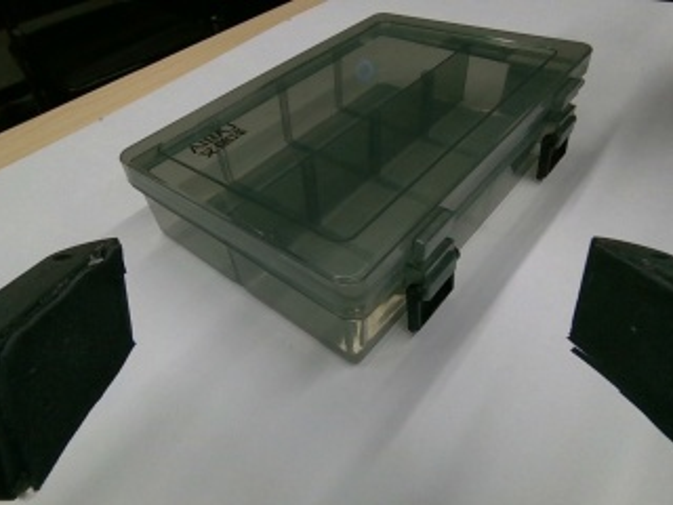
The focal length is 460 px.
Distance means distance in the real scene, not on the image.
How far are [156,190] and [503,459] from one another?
162 mm

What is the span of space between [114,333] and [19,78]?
1653 millimetres

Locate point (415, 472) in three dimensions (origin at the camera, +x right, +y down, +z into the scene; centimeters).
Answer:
(2.4, 6.8, 14.2)

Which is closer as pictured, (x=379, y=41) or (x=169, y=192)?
(x=169, y=192)

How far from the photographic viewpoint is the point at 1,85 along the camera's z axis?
1.312 m

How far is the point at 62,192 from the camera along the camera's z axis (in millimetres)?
259

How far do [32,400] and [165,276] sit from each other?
14.9 centimetres

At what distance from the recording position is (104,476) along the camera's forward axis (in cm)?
14.5

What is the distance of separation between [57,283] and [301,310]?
0.355 ft

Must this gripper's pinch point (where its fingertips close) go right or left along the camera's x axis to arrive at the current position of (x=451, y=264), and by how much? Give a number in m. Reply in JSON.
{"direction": "right", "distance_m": 0.036}

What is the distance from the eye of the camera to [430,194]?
0.235m

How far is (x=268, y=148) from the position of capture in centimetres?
26.4

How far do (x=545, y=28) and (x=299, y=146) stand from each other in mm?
252

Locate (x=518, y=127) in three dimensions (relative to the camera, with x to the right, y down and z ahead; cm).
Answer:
(7.4, -5.1, 18.9)

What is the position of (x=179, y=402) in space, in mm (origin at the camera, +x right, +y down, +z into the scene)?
(-57, 54, 162)

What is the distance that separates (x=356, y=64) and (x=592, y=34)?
207 millimetres

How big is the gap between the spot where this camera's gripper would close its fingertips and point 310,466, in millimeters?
75

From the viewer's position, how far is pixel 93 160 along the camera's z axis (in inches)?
11.07

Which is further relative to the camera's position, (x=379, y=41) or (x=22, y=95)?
(x=22, y=95)

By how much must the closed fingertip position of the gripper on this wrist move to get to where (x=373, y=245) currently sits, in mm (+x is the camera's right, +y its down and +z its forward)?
(11, -5, 100)

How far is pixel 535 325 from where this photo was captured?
17.8cm

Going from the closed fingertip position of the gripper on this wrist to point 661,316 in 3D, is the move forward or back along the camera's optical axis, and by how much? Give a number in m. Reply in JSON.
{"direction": "back", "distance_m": 0.039}

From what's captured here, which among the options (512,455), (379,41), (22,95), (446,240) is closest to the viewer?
(512,455)

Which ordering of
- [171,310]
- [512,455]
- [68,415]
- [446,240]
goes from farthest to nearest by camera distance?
1. [171,310]
2. [446,240]
3. [512,455]
4. [68,415]

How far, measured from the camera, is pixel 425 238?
6.15 inches

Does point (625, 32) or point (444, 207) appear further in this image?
point (625, 32)

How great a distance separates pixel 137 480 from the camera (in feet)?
0.473
